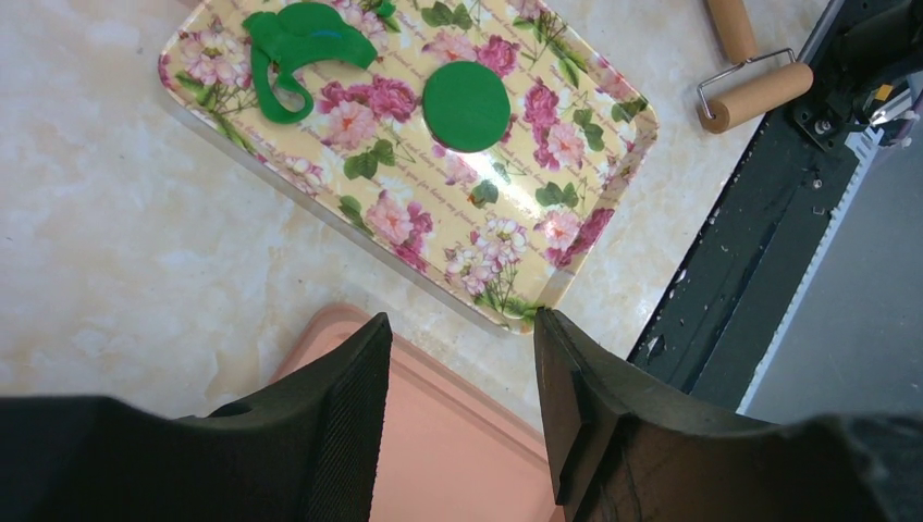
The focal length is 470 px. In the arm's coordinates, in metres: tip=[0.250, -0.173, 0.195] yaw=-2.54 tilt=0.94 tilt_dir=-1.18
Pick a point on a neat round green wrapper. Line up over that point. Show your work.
Neat round green wrapper: pixel (466, 100)
Going straight down, the gripper lands at: (396, 299)
Error right in the image ≈ 0.047 m
Error up in the image ≈ 0.139 m
Image right, in the arm's axes = (cos(yaw), sin(yaw)) = (cos(-2.54), sin(-2.54)) = (-0.824, -0.566)
Image up, in the arm's axes = (-sin(yaw), cos(yaw)) = (0.566, -0.824)
Move = error right · image right + error up · image up = 0.047 · (-0.824, -0.566) + 0.139 · (0.566, -0.824) = (0.040, -0.141) m
Target = tip + move = (0.250, -0.173) + (0.040, -0.141) = (0.290, -0.314) m
Distance to move = √(0.040² + (-0.141)²) = 0.147 m
Lined up already (within 0.02 m)? 0.147 ≥ 0.02, so no
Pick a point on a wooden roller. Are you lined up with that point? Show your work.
Wooden roller: pixel (777, 87)
Going straight down, the gripper lands at: (396, 299)
Error right in the image ≈ 0.320 m
Error up in the image ≈ 0.178 m
Image right, in the arm's axes = (cos(yaw), sin(yaw)) = (cos(-2.54), sin(-2.54)) = (-0.824, -0.566)
Image up, in the arm's axes = (-sin(yaw), cos(yaw)) = (0.566, -0.824)
Move = error right · image right + error up · image up = 0.320 · (-0.824, -0.566) + 0.178 · (0.566, -0.824) = (-0.163, -0.328) m
Target = tip + move = (0.250, -0.173) + (-0.163, -0.328) = (0.087, -0.501) m
Distance to move = √((-0.163)² + (-0.328)²) = 0.366 m
Lined up (within 0.02 m)? 0.366 ≥ 0.02, so no
